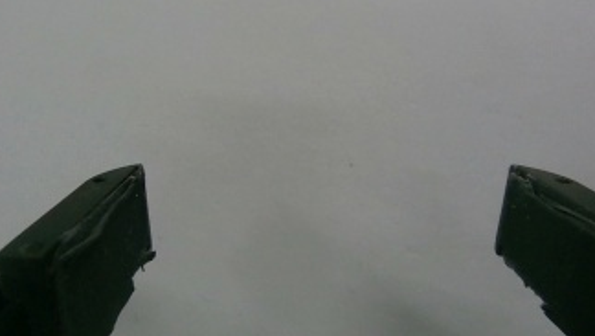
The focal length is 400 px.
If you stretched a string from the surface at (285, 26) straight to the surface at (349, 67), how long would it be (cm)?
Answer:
4.1
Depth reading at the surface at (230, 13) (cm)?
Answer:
20.5
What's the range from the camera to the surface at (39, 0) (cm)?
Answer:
20.1
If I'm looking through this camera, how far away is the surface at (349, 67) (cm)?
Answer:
18.9
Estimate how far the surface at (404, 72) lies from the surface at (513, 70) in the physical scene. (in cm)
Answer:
5.4
